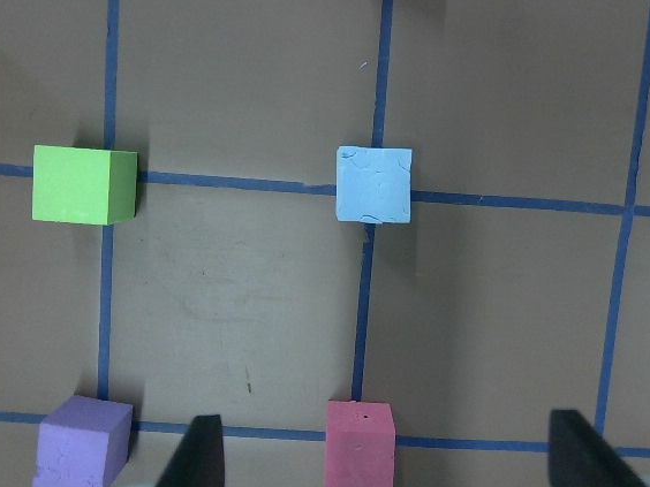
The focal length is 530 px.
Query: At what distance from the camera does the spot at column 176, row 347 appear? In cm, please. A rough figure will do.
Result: 51 centimeters
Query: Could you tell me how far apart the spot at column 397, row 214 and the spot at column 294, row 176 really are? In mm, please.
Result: 109 millimeters
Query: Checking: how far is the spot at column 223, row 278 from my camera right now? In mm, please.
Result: 500 millimeters
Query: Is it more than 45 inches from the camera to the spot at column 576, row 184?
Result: no
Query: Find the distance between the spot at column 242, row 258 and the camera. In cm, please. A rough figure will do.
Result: 50 centimeters
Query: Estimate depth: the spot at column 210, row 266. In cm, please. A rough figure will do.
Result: 50 centimeters
